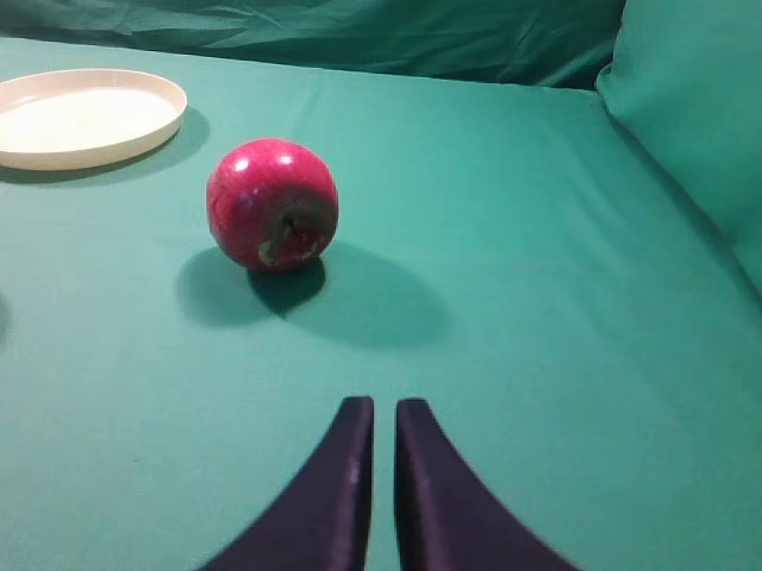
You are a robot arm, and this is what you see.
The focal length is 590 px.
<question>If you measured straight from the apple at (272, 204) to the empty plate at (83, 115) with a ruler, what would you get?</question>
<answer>313 mm</answer>
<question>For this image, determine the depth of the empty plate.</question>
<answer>537 mm</answer>
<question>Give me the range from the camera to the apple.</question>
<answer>327 mm</answer>
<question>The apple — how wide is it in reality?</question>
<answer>76 mm</answer>
